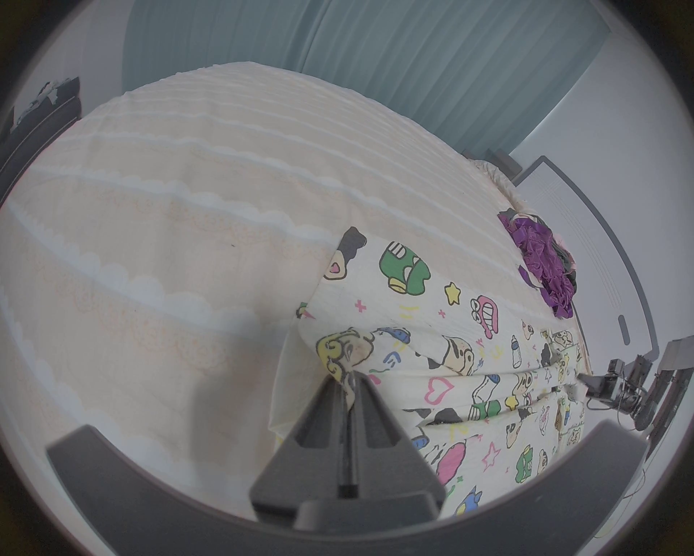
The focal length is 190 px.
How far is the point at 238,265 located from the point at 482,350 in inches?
8.00

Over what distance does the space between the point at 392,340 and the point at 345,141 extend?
300 millimetres

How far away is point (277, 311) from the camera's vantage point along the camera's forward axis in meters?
0.101

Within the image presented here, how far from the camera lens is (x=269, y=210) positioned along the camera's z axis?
133 millimetres

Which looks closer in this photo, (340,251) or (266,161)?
(340,251)

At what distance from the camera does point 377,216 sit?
18.2 cm

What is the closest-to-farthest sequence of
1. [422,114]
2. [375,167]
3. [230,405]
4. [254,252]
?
[230,405]
[254,252]
[375,167]
[422,114]

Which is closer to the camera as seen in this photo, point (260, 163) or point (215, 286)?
point (215, 286)

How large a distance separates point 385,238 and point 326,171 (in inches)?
4.03

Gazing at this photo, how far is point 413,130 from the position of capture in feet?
2.042

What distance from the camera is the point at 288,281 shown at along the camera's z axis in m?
0.112

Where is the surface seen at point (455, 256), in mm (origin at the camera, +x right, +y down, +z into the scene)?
(136, -27, 212)

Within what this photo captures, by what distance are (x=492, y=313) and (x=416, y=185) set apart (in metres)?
0.224

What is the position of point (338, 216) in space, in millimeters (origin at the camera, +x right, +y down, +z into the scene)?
(-7, -53, 158)

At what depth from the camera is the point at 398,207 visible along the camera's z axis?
0.212 m

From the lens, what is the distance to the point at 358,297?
0.394ft

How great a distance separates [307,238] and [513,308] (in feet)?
0.981

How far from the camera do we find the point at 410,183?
272 millimetres

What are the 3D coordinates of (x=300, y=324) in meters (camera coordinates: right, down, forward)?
(-0.025, 0.025, 0.101)

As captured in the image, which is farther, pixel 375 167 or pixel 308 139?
pixel 375 167

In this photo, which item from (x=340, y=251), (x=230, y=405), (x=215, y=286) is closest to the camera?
(x=230, y=405)

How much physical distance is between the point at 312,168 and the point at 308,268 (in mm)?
127

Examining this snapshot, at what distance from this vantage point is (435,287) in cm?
15.3
